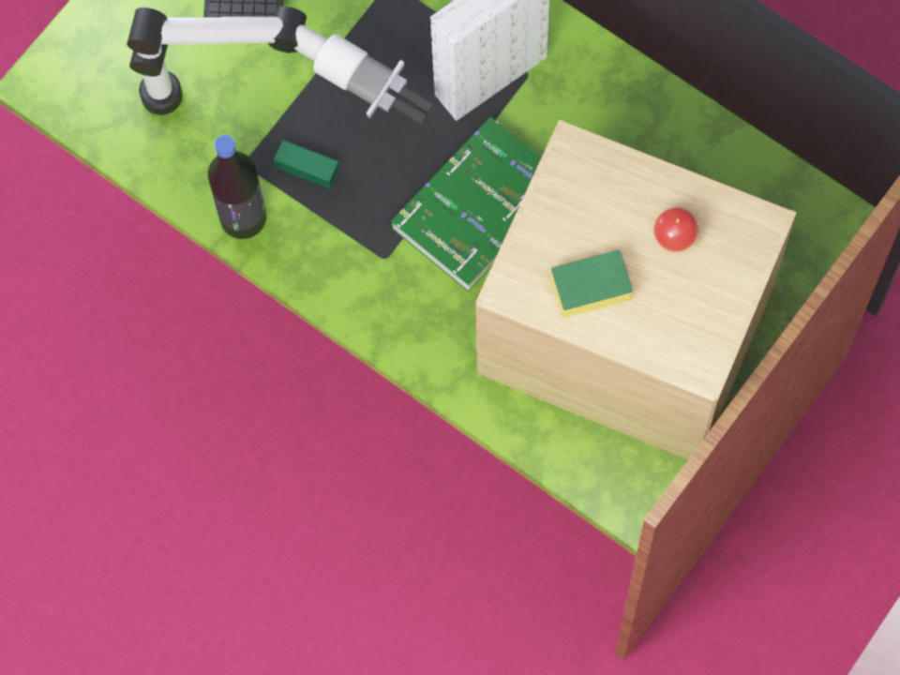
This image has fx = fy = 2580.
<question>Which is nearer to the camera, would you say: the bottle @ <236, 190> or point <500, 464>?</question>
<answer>bottle @ <236, 190></answer>
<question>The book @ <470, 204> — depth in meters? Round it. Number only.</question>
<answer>4.1</answer>
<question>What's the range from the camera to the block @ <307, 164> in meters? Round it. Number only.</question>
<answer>4.1</answer>
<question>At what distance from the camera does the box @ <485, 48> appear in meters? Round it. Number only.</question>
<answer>4.0</answer>
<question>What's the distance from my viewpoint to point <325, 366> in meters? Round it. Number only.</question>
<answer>4.8</answer>
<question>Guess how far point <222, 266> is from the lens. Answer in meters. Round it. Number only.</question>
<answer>4.9</answer>
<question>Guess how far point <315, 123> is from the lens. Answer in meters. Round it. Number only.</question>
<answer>4.2</answer>
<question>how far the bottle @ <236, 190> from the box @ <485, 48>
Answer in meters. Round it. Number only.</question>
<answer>0.4</answer>
